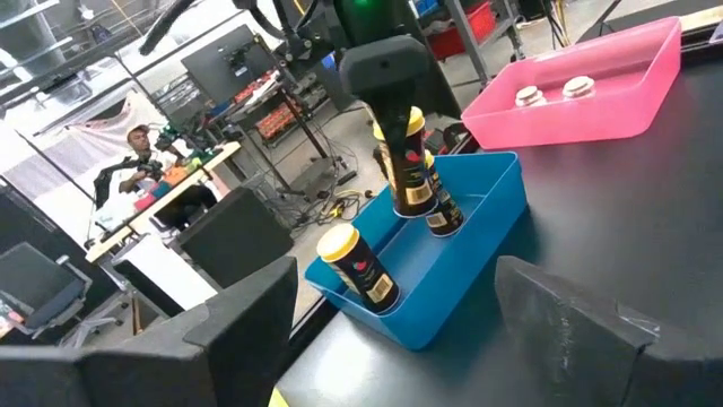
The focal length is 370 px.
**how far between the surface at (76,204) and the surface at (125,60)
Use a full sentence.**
The straight-line distance between the surface at (76,204) and the surface at (125,60) is 1.59 meters.

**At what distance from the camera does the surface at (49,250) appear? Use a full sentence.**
The surface at (49,250) sits 3.60 meters from the camera.

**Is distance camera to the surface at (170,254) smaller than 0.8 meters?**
no

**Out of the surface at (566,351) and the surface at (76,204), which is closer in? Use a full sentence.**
Between the surface at (566,351) and the surface at (76,204), the lens is nearest to the surface at (566,351).

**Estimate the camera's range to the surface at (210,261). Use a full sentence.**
Along the camera's viewing axis, the surface at (210,261) is 2.51 meters out.

